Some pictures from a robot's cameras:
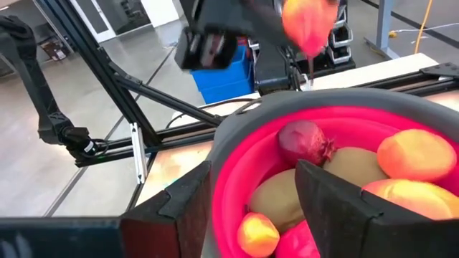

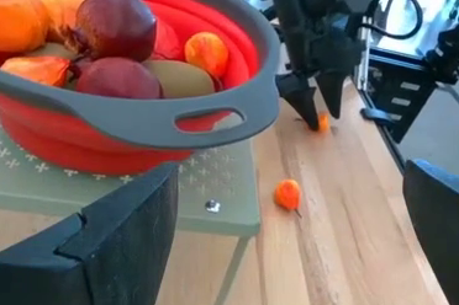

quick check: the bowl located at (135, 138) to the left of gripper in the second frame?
Yes
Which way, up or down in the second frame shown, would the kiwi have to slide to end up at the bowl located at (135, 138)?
down
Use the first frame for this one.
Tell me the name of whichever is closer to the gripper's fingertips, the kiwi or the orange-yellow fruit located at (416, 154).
kiwi
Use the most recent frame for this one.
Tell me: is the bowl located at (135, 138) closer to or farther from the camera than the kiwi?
closer
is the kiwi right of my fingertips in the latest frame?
No
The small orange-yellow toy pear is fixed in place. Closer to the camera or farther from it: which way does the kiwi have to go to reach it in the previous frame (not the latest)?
closer
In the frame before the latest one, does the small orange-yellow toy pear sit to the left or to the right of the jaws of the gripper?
right
